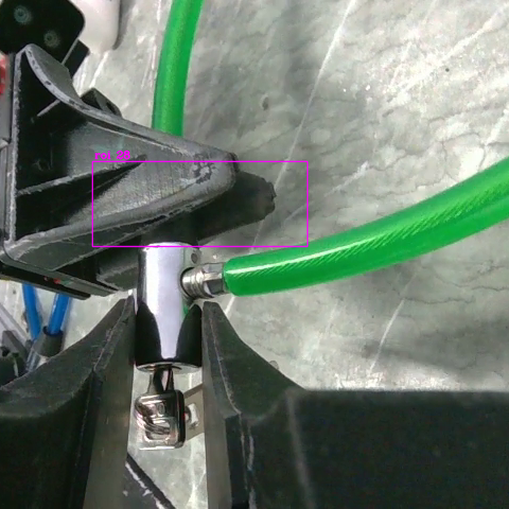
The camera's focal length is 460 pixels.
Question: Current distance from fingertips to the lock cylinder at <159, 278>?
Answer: About 0.6 inches

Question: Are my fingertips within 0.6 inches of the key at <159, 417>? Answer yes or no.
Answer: No

